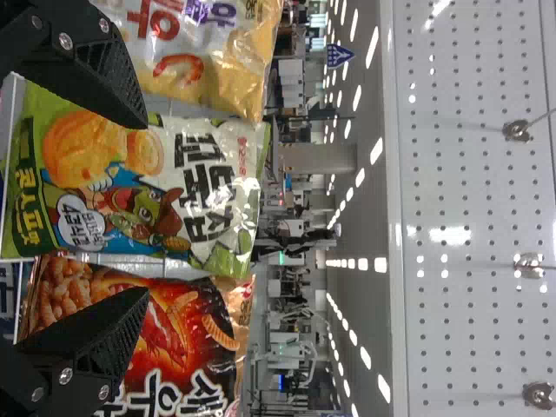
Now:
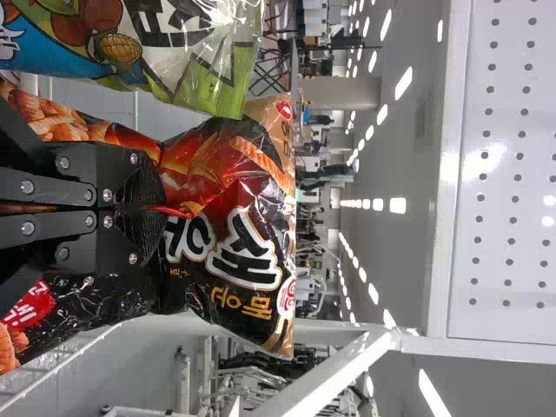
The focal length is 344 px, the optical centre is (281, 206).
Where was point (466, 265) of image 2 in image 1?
[417, 374]
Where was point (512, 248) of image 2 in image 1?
[449, 358]
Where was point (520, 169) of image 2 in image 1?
[448, 299]
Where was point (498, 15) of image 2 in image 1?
[419, 193]
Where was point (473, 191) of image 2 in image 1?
[417, 316]
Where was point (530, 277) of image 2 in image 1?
[465, 381]
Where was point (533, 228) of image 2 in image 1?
[462, 342]
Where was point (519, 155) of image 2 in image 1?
[445, 288]
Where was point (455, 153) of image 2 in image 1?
[401, 289]
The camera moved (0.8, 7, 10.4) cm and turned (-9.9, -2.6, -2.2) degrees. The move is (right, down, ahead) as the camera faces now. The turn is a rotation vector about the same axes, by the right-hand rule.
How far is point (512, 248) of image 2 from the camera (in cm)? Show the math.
In image 1: (449, 358)
Lens distortion: small
Without the rotation = (449, 358) rotated by (9.9, 2.6, 2.2) degrees = (453, 300)
Shift in x = 453 - 512 = -59 px
Pixels from centre = 453 - 281 = 172 px
Depth = (focal length · move right - pixels from centre · move ahead) / shift = (344 · 0.8 - 172 · 10.4) / (-59) = (275.2 - 1788.8) / (-59) = -1513.6 / (-59) = 25.7 cm
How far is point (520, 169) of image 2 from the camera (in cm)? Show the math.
In image 1: (448, 299)
Lens distortion: small
Without the rotation = (448, 299) rotated by (9.9, 2.6, 2.2) degrees = (459, 245)
Shift in y = 245 - 169 = 76 px
Pixels from centre = 245 - 206 = 39 px
Depth = (focal length · move down - pixels from centre · move ahead) / shift = (344 · 7 - 39 · 10.4) / 76 = (2408 - 405.6) / 76 = 2002.4 / 76 = 26.3 cm
